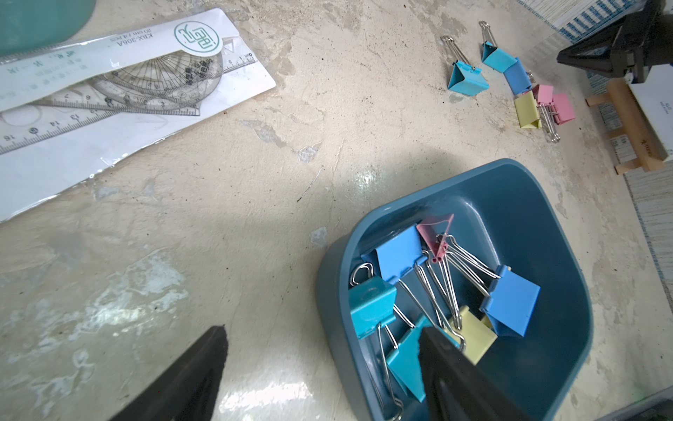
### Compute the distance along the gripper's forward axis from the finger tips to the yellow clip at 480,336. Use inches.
2.8 inches

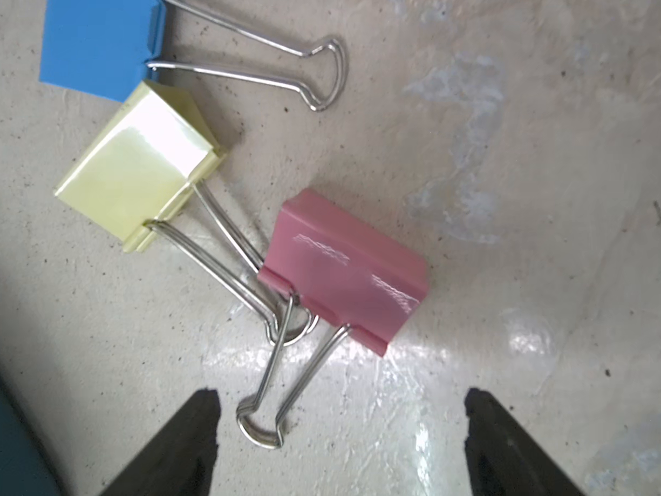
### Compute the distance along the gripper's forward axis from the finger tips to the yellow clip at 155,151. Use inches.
2.2 inches

